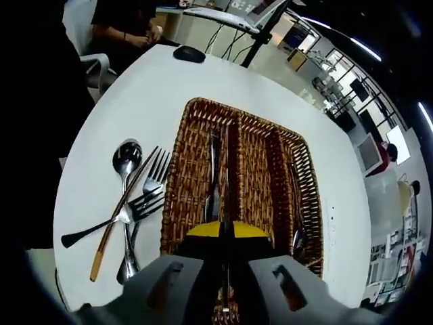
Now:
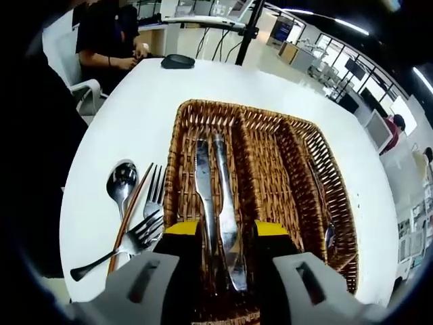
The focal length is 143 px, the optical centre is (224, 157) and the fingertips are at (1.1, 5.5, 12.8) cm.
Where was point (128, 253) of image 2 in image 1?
[124, 222]
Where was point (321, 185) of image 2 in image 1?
[298, 191]
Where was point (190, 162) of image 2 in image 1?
[189, 150]
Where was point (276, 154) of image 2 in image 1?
[263, 156]
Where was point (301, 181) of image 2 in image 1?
[280, 183]
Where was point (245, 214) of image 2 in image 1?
[229, 202]
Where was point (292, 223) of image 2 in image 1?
[267, 218]
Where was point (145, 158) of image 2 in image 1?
[150, 141]
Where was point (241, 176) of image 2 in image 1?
[230, 170]
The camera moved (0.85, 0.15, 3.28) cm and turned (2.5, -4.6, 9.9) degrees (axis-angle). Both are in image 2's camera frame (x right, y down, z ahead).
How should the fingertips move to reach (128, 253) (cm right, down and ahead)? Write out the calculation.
Match in image 1: (124, 222)
Lens distortion: too large to triangulate
Depth: about 10.3 cm
Right of the camera: about -10.6 cm
Down from the camera: about 10.6 cm
Offset = (right, down, depth) - fingertips = (-10.6, 10.6, 10.3) - (1.1, 5.5, 12.8) = (-11.7, 5.1, -2.5) cm
Between the fingers? no
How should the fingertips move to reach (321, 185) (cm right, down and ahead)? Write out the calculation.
Match in image 1: (298, 191)
Lens distortion: too large to triangulate
Depth: about 21.3 cm
Right of the camera: about 17.4 cm
Down from the camera: about 5.0 cm
Offset = (right, down, depth) - fingertips = (17.4, 5.0, 21.3) - (1.1, 5.5, 12.8) = (16.3, -0.5, 8.5) cm
Between the fingers? no
